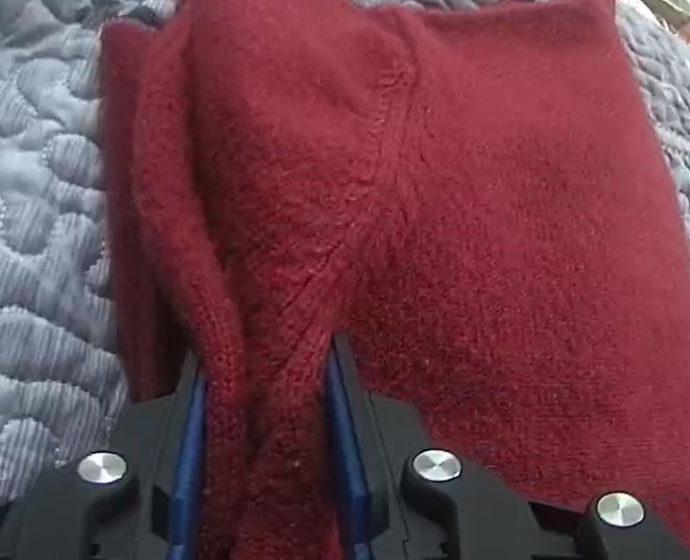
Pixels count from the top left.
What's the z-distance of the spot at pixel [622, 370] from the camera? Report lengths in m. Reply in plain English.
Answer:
The spot at pixel [622, 370] sits 0.164 m from the camera.
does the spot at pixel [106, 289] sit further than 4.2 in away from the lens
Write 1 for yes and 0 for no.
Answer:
1
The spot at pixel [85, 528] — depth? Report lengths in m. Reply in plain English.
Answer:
From where the picture was taken, the spot at pixel [85, 528] is about 0.065 m away.
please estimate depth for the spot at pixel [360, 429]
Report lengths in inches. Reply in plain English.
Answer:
Along the camera's viewing axis, the spot at pixel [360, 429] is 3.5 in out.
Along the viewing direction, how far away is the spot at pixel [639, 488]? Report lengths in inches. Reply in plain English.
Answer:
The camera sees the spot at pixel [639, 488] at a depth of 6.2 in.
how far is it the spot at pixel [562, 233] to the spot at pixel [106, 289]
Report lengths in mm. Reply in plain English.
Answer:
The spot at pixel [562, 233] and the spot at pixel [106, 289] sit about 130 mm from each other.
